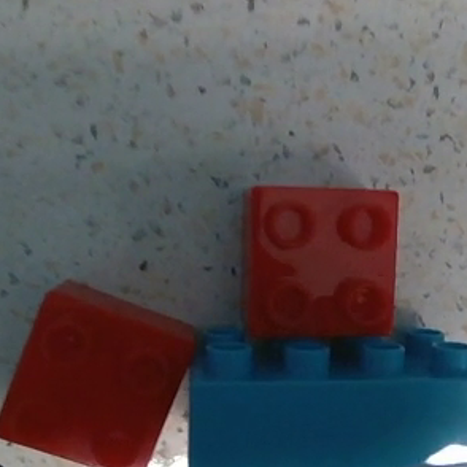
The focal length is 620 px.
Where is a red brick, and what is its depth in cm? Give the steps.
Location: (323, 259)
Endpoints: (243, 262), (396, 262)
Span in the image = 396 - 243 = 153 px
Actual span: about 3.2 cm
Depth = focal length * actual span / span in the image = 620 * 3.2 / 153 = 13.0 cm
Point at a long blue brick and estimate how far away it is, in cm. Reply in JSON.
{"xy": [342, 405], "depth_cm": 12.2}
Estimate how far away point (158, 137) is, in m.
0.14
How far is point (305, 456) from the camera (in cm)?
12.2
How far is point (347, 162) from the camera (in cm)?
14.8
